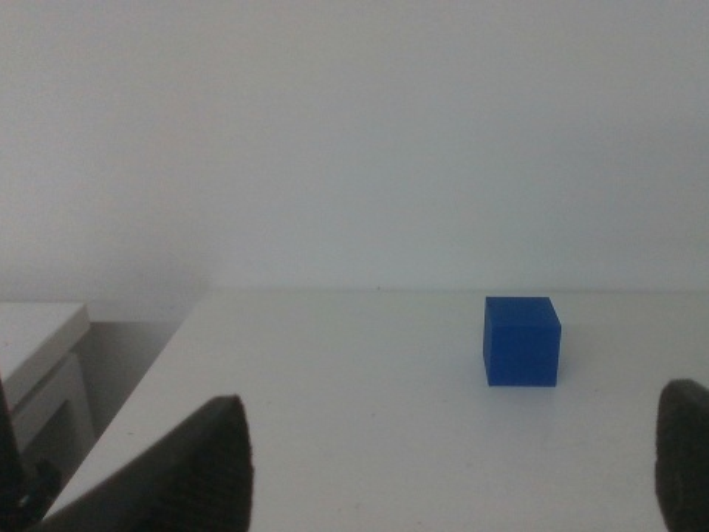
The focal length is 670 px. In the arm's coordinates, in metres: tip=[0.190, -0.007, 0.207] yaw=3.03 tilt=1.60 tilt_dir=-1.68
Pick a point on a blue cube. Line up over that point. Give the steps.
Blue cube: at (522, 340)
Where the gripper would land: below the image
Offset right in the image ≈ 0.059 m
Offset up in the image ≈ 0.334 m
Image right, in the arm's axes = (cos(yaw), sin(yaw)) = (cos(3.03), sin(3.03)) = (-0.994, 0.111)
Image up, in the arm's axes = (-sin(yaw), cos(yaw)) = (-0.111, -0.994)
Move = offset right × image right + offset up × image up = 0.059 × (-0.994, 0.111) + 0.334 × (-0.111, -0.994) = (-0.096, -0.325) m
Goal = tip + move = (0.190, -0.007) + (-0.096, -0.325) = (0.094, -0.332) m
Distance to move = √((-0.096)² + (-0.325)²) = 0.339 m
Already lined up (within 0.02 m)? 0.339 ≥ 0.02, so no
